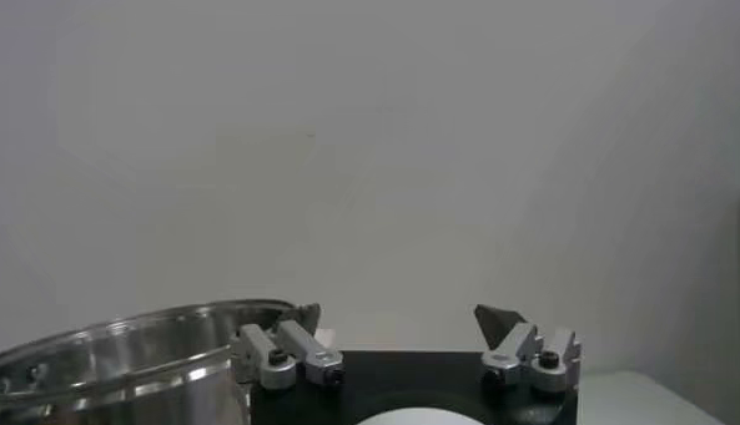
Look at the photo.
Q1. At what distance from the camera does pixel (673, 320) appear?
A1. 0.703 meters, roughly.

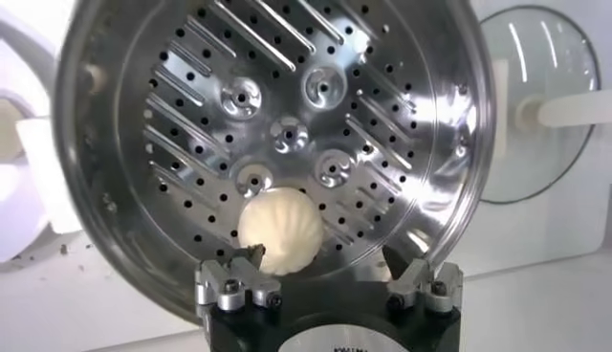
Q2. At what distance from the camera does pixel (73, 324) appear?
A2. 0.432 meters, roughly.

